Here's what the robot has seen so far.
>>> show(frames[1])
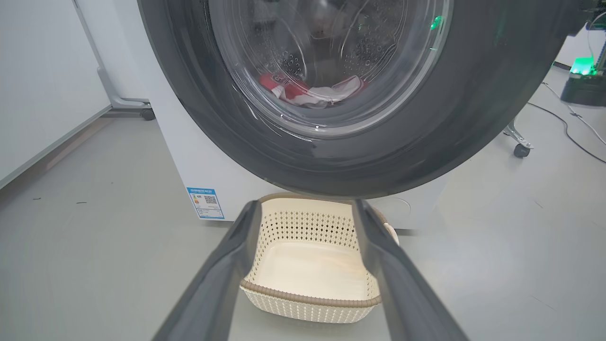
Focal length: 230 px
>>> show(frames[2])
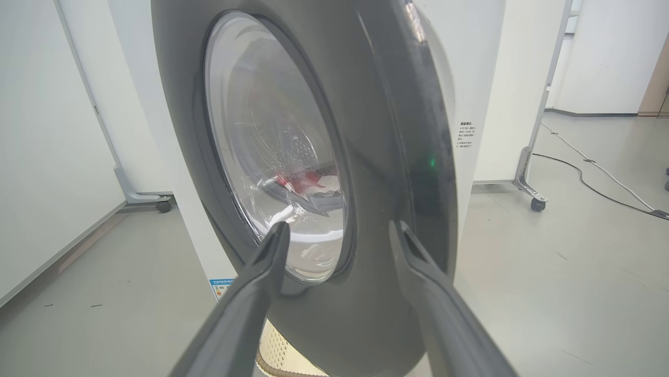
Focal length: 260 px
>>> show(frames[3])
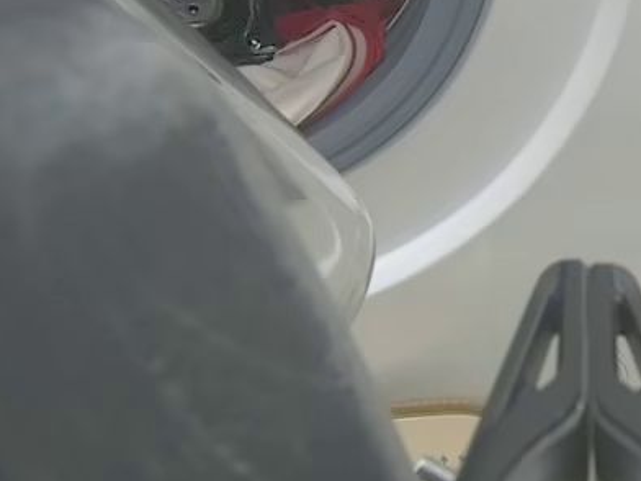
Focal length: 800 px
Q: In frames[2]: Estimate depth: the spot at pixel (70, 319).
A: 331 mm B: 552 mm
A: B
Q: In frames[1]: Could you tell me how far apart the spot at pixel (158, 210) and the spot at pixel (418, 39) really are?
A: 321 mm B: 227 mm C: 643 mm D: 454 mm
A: C
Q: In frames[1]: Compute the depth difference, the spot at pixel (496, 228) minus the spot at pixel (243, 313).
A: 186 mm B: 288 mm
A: B
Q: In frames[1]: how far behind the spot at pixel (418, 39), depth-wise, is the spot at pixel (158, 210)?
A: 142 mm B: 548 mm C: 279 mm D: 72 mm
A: C
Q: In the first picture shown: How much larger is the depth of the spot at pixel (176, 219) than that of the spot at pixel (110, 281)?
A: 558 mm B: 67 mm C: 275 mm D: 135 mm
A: D
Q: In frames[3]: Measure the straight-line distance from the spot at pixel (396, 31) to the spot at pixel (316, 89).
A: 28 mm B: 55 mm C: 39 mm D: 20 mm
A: B
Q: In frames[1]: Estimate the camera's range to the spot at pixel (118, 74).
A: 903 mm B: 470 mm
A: A
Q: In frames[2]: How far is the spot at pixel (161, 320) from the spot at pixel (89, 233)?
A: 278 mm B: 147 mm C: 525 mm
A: C
